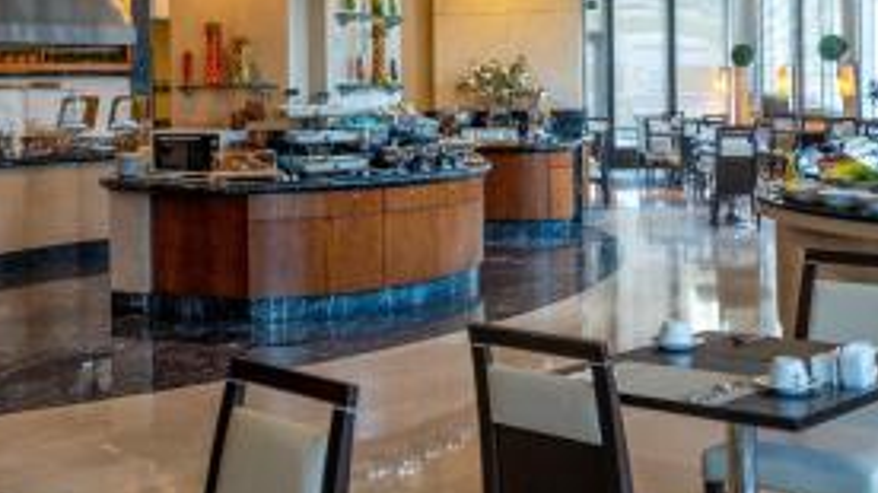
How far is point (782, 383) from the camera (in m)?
3.430
